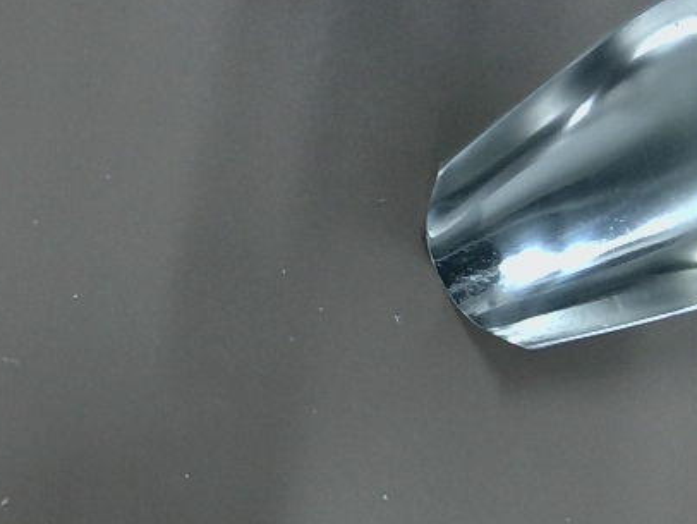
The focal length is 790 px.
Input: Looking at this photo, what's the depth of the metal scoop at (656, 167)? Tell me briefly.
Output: Around 26.7 centimeters.
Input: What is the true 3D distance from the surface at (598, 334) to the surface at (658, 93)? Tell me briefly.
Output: I'd say 8.5 centimeters.
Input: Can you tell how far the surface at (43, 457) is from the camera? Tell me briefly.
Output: Roughly 28.1 centimeters from the viewpoint.
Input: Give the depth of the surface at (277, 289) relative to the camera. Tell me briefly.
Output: It's roughly 28.9 centimeters from the lens.
